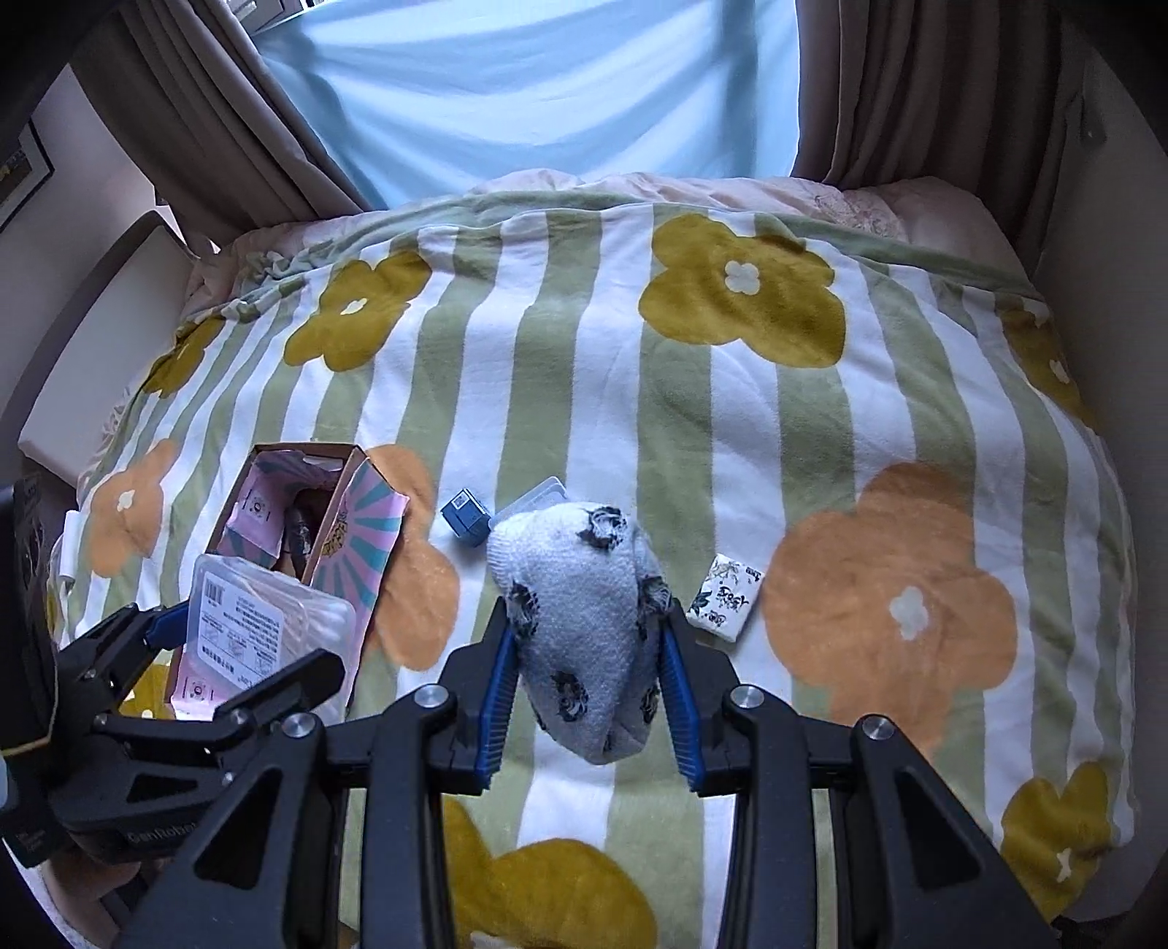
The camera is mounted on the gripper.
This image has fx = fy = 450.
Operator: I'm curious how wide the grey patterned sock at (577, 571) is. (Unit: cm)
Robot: Roughly 3.6 centimeters.
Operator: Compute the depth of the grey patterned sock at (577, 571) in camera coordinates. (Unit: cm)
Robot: Roughly 9.7 centimeters.
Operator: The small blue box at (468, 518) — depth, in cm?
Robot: Roughly 40.4 centimeters.
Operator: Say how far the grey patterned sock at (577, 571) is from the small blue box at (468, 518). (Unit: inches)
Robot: Roughly 12.8 inches.
